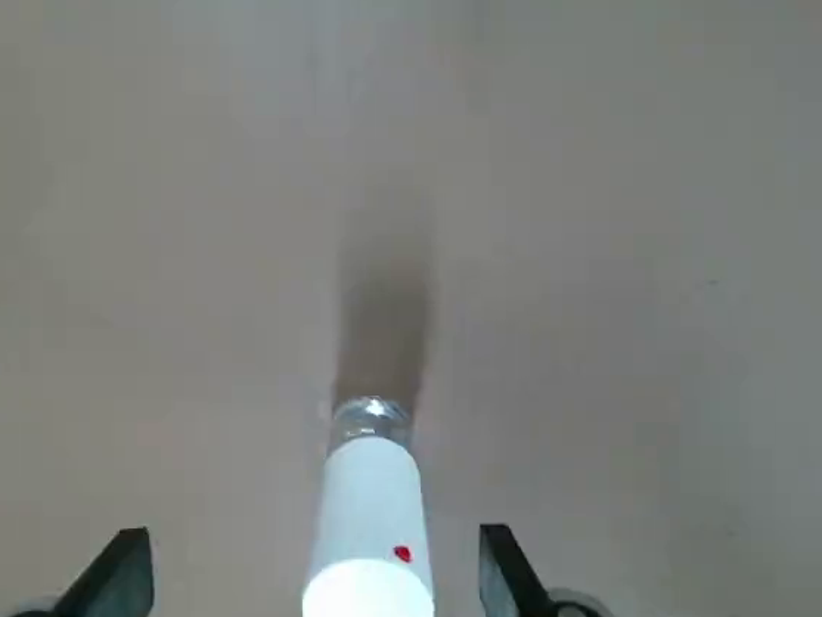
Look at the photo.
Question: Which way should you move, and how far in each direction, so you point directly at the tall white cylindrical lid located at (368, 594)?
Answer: Right 0.6in / down 2.9in

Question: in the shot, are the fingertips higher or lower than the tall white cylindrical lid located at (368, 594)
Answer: Higher

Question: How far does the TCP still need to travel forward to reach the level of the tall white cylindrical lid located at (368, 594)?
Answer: 3.5in

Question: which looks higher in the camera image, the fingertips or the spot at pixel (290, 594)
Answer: The fingertips

